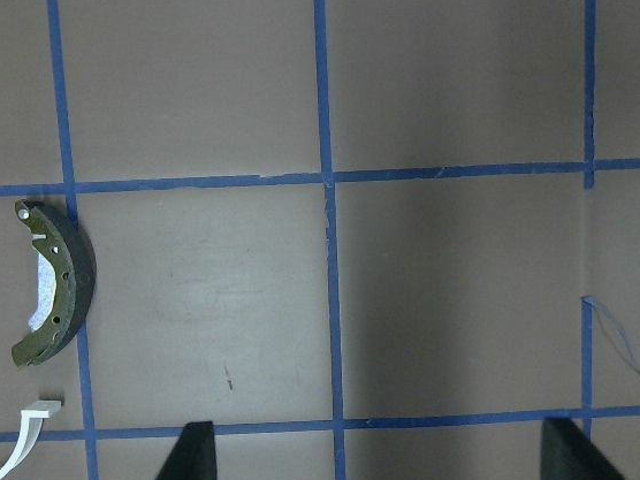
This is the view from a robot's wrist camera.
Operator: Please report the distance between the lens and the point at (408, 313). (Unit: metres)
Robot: Roughly 0.507 metres from the viewpoint.
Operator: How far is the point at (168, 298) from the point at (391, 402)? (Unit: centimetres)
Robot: It comes to 23.6 centimetres.
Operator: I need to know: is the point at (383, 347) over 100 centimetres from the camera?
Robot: no
